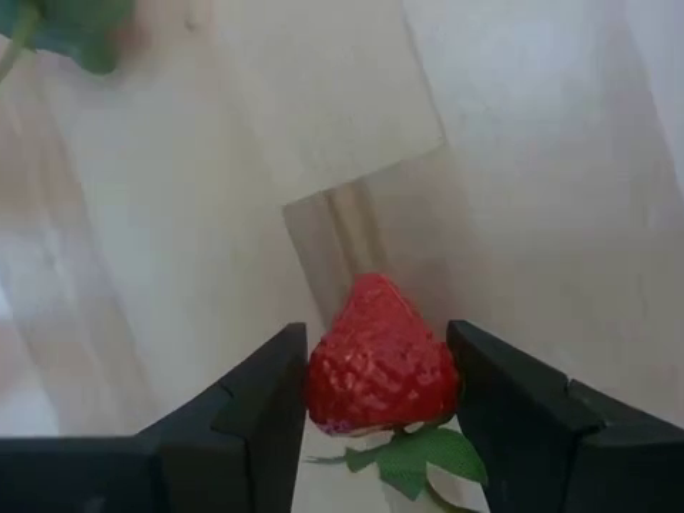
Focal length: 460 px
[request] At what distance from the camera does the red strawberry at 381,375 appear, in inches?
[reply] 3.6 inches
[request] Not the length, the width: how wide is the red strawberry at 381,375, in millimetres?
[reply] 27 millimetres
